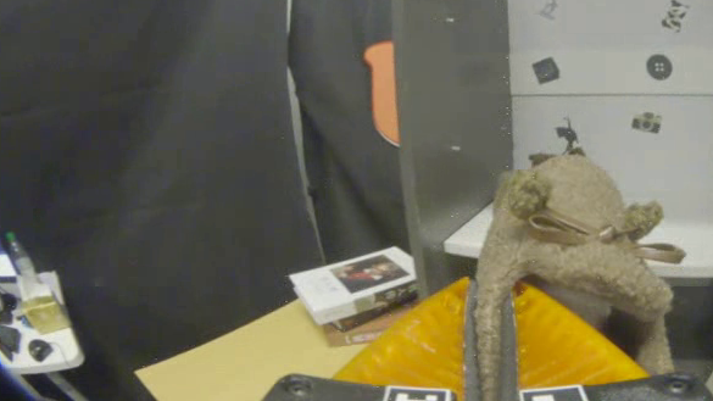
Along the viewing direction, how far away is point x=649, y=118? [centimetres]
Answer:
43.0 centimetres
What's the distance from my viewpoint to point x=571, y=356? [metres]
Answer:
0.093 metres
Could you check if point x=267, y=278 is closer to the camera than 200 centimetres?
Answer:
Yes
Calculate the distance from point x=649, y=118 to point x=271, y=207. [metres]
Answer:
1.036 metres
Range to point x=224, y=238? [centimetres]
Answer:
112.2 centimetres
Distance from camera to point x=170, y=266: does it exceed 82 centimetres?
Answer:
Yes
